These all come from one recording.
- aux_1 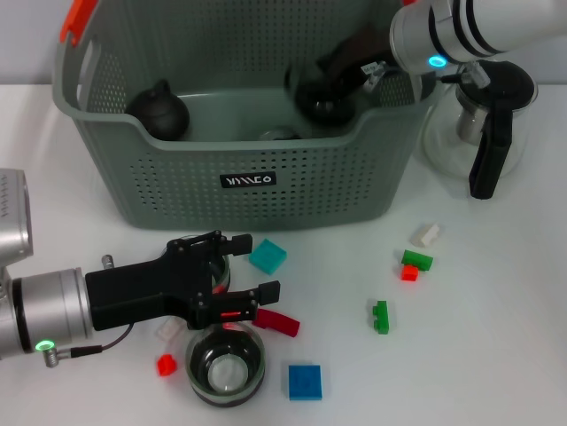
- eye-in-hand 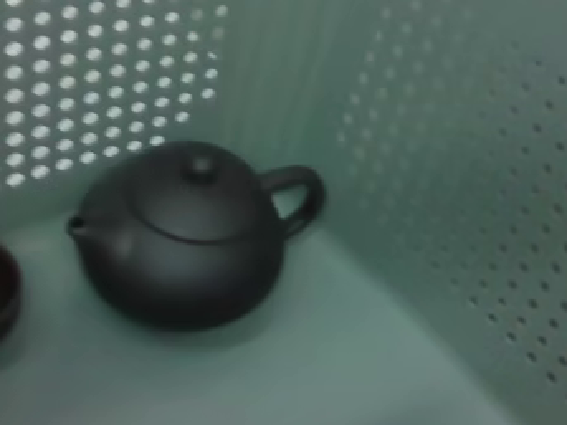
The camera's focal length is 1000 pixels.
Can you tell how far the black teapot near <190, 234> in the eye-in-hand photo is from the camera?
about 36.6 centimetres

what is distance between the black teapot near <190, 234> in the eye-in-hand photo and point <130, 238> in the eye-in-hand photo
about 2.2 centimetres

